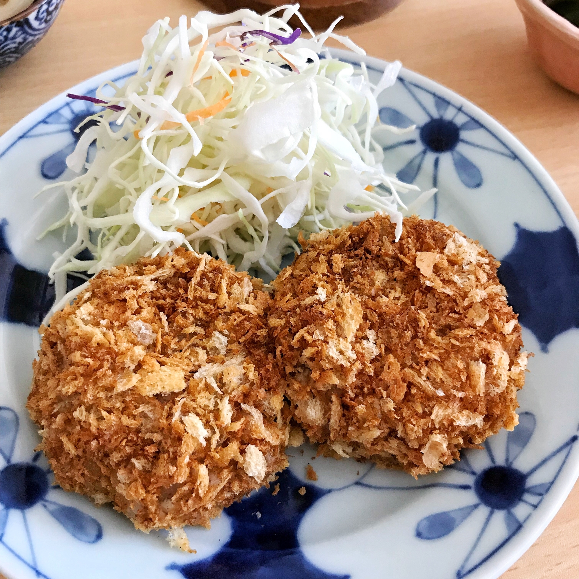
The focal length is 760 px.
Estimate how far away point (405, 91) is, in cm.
30.5
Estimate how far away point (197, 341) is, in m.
0.24
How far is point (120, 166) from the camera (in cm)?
27.6
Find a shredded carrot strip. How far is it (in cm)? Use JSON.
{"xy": [200, 113], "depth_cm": 26.6}
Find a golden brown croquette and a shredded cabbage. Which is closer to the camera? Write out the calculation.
Golden brown croquette: at (162, 392), depth ≈ 22.6 cm
Shredded cabbage: at (228, 146), depth ≈ 26.5 cm
Depths: 22.6 < 26.5
Closer to the camera: golden brown croquette
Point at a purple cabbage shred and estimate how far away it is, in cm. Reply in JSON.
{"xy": [273, 36], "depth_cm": 27.6}
